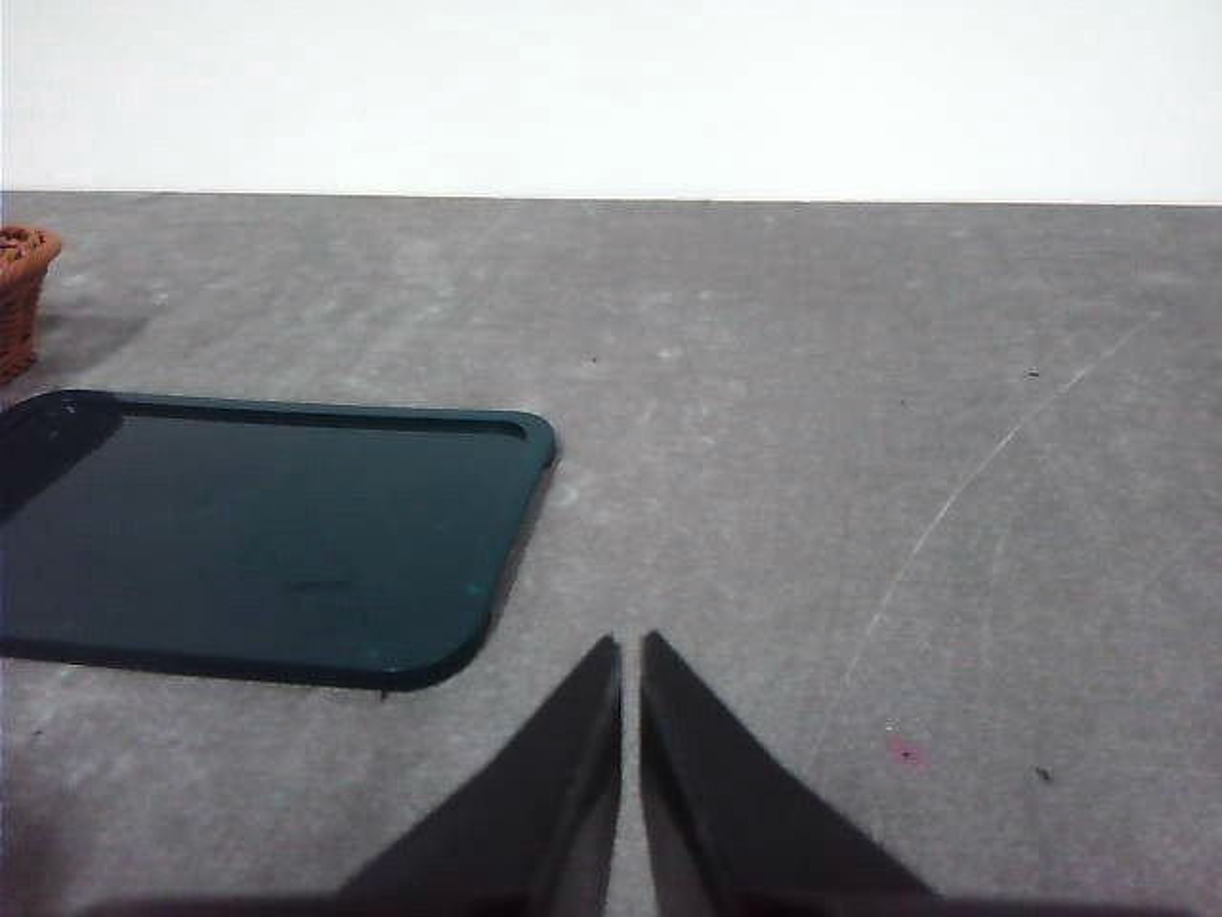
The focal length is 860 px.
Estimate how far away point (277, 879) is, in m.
0.221
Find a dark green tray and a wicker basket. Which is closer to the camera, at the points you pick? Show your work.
Dark green tray: at (239, 539), depth ≈ 33.4 cm
Wicker basket: at (27, 247), depth ≈ 44.7 cm
Compare the depths: 33.4 < 44.7
Closer to the camera: dark green tray
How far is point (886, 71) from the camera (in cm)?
62.7
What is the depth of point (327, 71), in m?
0.678
